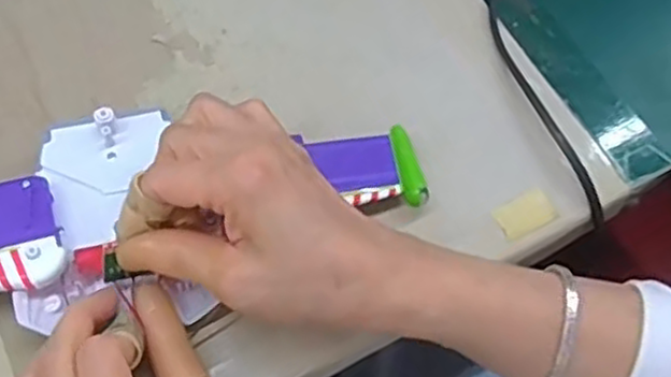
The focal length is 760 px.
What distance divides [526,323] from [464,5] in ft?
0.672

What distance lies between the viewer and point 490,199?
0.406 metres

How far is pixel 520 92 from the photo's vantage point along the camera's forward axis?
1.397ft

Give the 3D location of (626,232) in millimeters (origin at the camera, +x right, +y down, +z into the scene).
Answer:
(245, 35, 694)

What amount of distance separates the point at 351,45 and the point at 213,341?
0.183 meters

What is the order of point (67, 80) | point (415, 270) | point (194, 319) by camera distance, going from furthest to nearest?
point (67, 80) → point (194, 319) → point (415, 270)

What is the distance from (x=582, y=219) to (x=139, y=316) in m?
0.224

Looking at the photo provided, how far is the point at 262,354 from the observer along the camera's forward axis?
0.365m

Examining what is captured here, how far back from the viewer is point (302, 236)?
0.305 m

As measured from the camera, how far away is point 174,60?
16.41 inches

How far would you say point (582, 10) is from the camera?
0.457m

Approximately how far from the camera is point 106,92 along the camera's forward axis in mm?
404

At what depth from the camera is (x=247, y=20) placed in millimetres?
433

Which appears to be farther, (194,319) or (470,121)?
(470,121)

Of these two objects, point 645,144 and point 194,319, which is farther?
point 645,144

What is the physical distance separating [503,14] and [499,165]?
99 millimetres

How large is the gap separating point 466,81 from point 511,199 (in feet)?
0.234

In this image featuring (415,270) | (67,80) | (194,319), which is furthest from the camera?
(67,80)

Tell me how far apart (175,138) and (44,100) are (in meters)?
0.108

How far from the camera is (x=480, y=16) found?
1.467 ft

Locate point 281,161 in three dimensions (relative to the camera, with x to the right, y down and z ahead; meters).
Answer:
(-0.023, -0.011, 0.315)

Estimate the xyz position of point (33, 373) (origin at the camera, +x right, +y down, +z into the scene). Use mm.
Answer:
(-125, 76, 309)

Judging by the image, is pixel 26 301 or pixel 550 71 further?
pixel 550 71
